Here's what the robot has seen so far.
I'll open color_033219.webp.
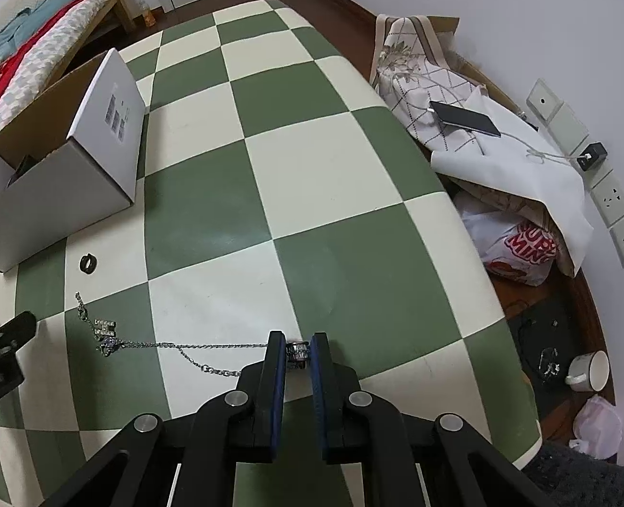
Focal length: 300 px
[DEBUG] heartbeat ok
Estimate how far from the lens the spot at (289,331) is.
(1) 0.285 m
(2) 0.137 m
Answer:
2
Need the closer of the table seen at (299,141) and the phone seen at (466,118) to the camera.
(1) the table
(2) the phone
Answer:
1
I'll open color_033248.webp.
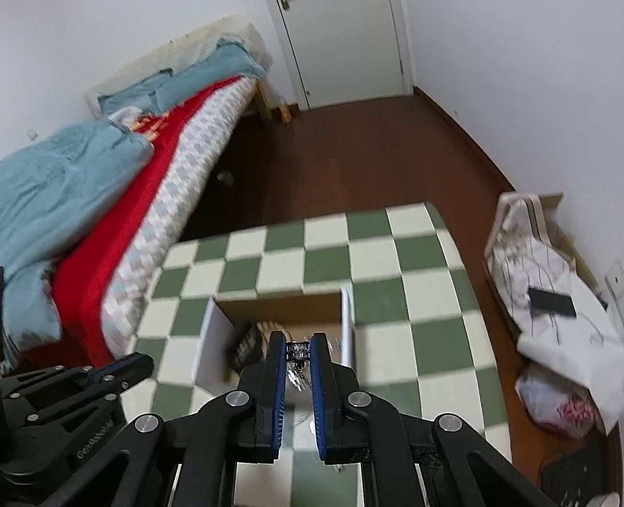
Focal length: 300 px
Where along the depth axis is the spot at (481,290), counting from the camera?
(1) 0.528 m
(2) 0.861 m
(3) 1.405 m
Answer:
2
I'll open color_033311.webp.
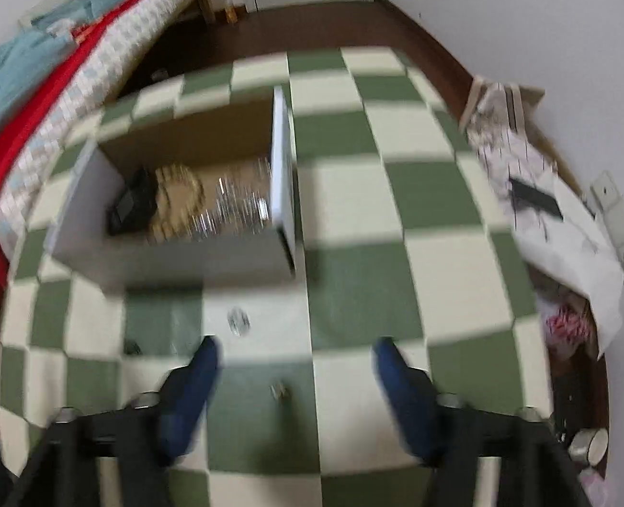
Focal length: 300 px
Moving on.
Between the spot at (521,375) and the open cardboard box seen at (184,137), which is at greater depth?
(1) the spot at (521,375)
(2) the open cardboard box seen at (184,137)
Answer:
2
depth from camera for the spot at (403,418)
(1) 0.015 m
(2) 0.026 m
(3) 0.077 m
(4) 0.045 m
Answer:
3
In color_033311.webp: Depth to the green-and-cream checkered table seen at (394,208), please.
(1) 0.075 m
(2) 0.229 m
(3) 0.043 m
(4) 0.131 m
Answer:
2
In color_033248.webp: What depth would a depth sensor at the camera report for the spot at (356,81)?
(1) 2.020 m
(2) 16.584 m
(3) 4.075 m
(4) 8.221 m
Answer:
1
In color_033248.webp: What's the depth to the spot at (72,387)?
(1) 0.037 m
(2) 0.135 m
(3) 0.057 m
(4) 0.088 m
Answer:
2
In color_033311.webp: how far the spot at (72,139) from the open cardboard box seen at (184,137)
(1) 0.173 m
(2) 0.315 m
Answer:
2
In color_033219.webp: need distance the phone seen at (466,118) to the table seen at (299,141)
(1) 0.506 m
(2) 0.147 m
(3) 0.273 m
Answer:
1
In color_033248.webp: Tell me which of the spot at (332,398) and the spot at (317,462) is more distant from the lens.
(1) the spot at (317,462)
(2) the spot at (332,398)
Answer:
1
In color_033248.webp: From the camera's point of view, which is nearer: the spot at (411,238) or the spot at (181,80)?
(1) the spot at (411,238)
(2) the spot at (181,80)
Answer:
1
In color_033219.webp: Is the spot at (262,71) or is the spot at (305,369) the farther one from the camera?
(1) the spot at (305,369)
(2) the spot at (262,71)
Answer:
2
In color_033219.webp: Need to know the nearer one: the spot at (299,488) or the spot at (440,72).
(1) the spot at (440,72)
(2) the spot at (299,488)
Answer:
2
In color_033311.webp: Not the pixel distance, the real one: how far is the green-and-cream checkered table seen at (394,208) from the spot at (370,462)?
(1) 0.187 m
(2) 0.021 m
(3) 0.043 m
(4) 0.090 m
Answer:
1
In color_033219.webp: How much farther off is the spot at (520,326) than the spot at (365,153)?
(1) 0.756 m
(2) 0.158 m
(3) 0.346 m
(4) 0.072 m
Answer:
3
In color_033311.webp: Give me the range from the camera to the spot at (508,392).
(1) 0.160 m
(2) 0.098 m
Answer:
1
